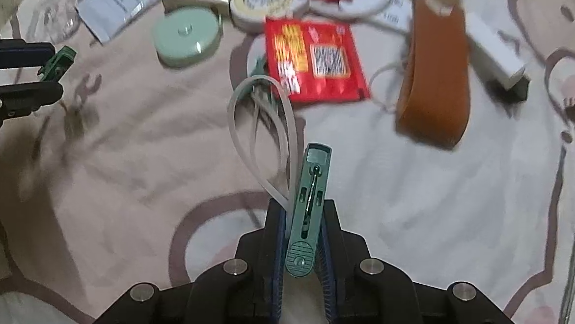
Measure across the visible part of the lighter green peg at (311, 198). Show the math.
Physical span ≈ 4.7 cm
Opposite edges: (297, 277), (321, 144)
Span in the image = √((321 - 297)² + (277 - 144)²) = 135 px
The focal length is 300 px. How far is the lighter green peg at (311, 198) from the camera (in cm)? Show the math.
Depth = focal length × physical span / span in the image = 300 × 4.7 / 135 = 10.4 cm
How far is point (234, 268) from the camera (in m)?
0.072
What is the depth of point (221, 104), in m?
0.180
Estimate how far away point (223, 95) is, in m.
0.181
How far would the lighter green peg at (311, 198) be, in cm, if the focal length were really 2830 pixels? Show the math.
Depth = focal length × physical span / span in the image = 2830 × 4.7 / 135 = 98.5 cm
